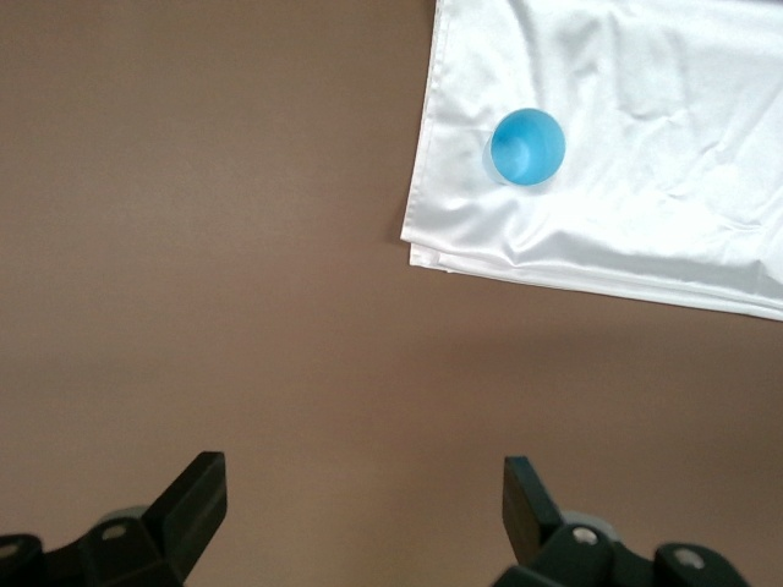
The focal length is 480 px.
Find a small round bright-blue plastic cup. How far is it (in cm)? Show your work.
Pixel: (529, 141)
Endpoints: (527, 109), (527, 185)
Size in the image = 185 - 109 = 76 px
Real size ≈ 8.3 cm
Distance from the camera = focal length · real size / size in the image = 480 · 8.3 / 76 = 52.4 cm
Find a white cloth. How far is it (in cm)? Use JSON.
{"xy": [658, 208], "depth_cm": 55.9}
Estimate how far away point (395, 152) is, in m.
0.545
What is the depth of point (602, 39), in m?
0.530
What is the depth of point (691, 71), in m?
0.538
